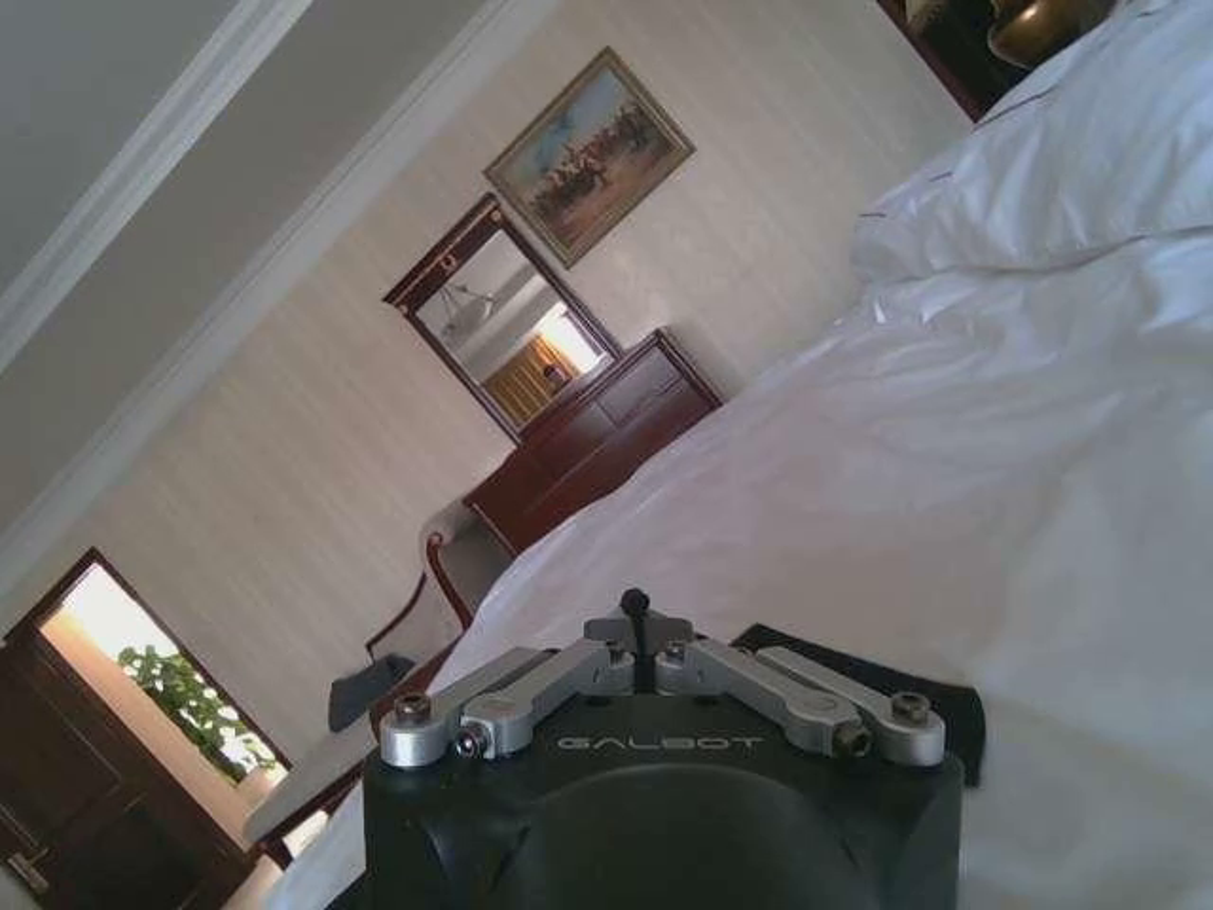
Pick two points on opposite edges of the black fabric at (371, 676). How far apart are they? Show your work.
Real size ≈ 46.0 cm
Opposite edges: (328, 716), (396, 654)
Apparent size = sqrt((396 - 328)^2 + (716 - 654)^2) = 92 px
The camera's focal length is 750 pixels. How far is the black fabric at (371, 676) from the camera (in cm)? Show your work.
Depth = focal length * real size / apparent size = 750 * 46.0 / 92 = 375.0 cm
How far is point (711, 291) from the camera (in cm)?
344.8
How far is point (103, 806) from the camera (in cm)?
417.3
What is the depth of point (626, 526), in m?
1.09
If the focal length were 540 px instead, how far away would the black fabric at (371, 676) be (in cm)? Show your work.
Depth = focal length * real size / apparent size = 540 * 46.0 / 92 = 270.0 cm
